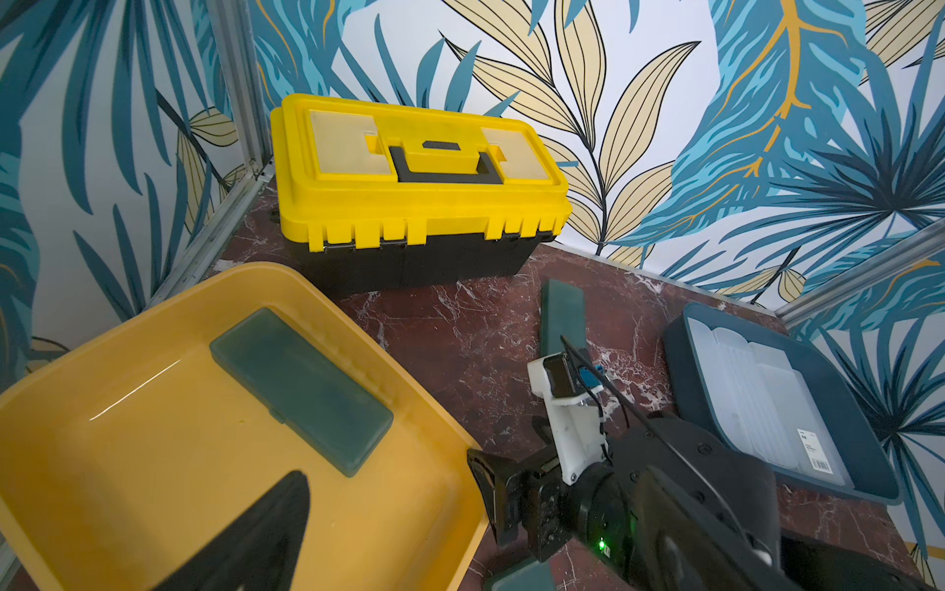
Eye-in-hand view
Input: I'd like the real length of the dark green pencil case, please.
A) 7.3 centimeters
B) 11.9 centimeters
C) 19.5 centimeters
Output: C) 19.5 centimeters
Input: Please report the distance between the lens and the dark green pencil case.
A) 68.1 centimeters
B) 134.1 centimeters
C) 34.6 centimeters
Output: C) 34.6 centimeters
